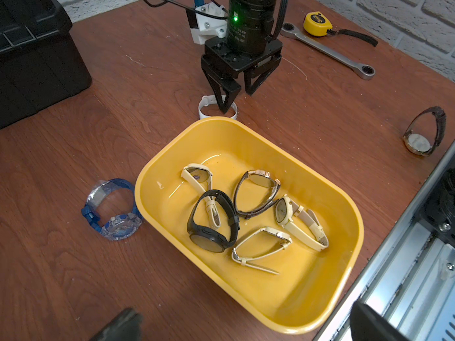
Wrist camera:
### For a person standing where the camera is and facing the same way, which hand, left or right, is nearer to the tray at 296,291?
Right

### Suppose the picture is rotated 270 degrees clockwise. Is the tray at 296,291 then in the bottom or top half?
Top

